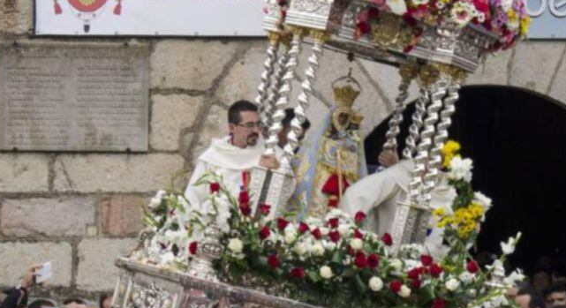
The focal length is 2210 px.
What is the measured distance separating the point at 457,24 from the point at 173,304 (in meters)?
2.16

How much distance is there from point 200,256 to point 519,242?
7715 mm

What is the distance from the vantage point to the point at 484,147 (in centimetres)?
1882

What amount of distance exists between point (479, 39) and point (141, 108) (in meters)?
3.18

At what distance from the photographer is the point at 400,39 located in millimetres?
12098

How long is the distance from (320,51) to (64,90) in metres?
3.17

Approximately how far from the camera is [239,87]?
1471cm

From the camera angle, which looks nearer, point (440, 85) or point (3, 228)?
point (440, 85)

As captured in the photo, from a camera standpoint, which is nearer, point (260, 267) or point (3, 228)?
point (260, 267)

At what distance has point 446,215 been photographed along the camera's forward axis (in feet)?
40.2

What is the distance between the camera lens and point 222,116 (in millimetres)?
14724

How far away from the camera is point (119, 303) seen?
12.2 metres

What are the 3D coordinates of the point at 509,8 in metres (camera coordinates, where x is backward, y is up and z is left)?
(-12.35, 0.81, -1.26)

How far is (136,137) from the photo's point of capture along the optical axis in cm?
1477

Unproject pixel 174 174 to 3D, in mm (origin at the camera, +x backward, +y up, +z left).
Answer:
(-14680, -135, 719)

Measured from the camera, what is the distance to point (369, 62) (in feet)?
48.2

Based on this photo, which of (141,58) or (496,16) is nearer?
(496,16)

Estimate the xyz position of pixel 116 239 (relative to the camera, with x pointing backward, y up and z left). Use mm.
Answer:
(-14756, -570, 1110)

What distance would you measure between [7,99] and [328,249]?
3.85 metres

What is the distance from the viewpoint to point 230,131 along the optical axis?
12820 millimetres

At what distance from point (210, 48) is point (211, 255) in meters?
3.40
